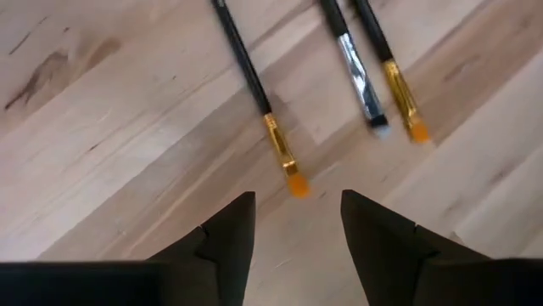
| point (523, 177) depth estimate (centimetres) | 16 |
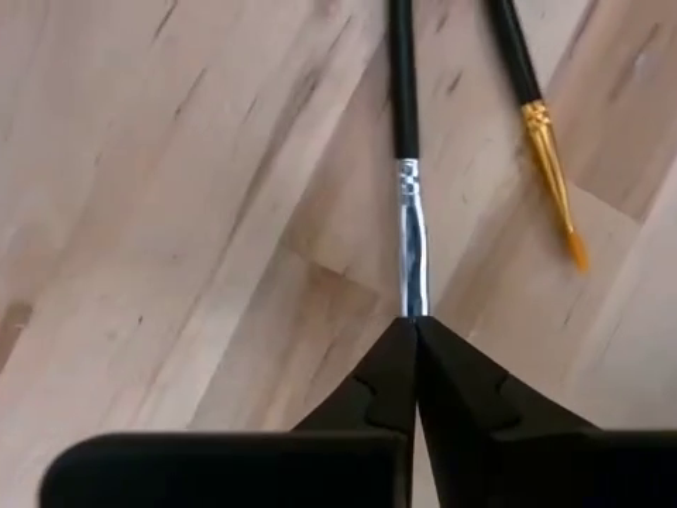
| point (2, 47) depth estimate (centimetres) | 11 |
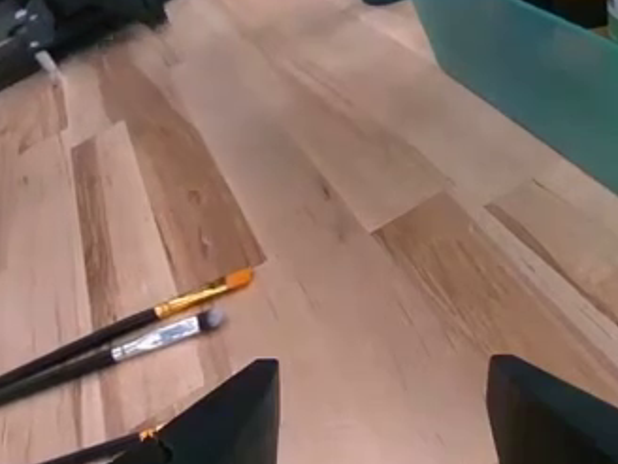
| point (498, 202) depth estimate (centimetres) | 25 |
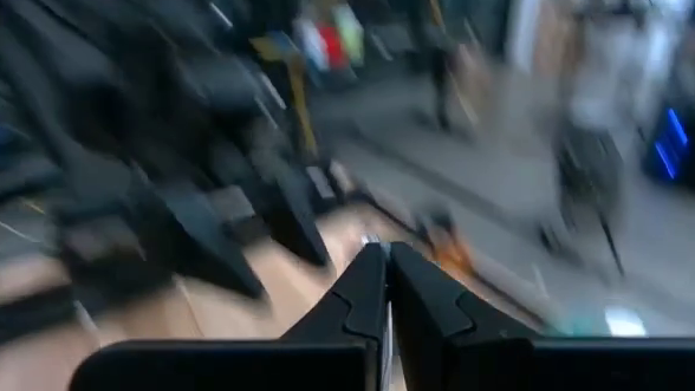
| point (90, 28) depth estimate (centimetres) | 23 |
